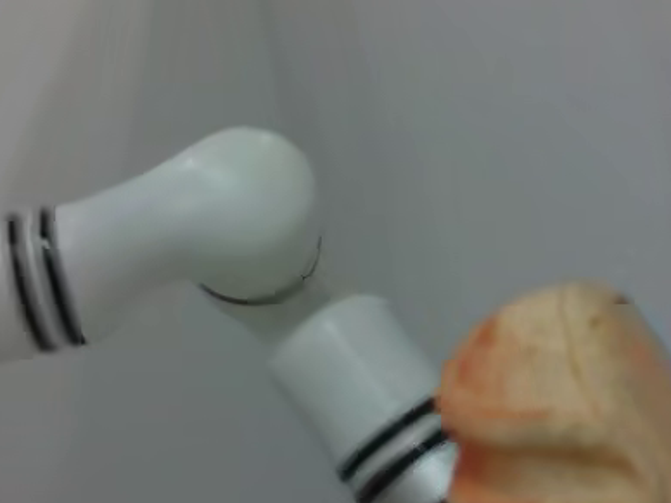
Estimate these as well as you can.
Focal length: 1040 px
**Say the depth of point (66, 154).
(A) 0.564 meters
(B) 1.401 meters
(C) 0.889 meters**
C

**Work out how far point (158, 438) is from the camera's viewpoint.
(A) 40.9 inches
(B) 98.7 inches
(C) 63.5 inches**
A

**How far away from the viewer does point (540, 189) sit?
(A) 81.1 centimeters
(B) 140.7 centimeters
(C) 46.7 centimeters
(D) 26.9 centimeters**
A

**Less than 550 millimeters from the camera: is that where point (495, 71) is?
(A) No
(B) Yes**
A

